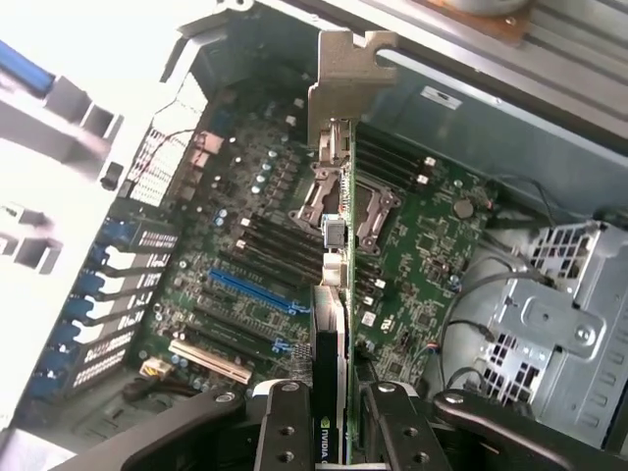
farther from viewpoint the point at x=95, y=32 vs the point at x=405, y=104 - the point at x=95, y=32
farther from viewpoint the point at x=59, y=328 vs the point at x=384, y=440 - the point at x=59, y=328
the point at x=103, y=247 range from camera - 28.4 cm
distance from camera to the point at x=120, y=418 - 30.4 cm
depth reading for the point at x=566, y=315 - 32.3 cm
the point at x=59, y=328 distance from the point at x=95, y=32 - 33.9 cm
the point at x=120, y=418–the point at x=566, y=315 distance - 37.7 cm
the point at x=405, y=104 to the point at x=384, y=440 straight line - 30.8 cm
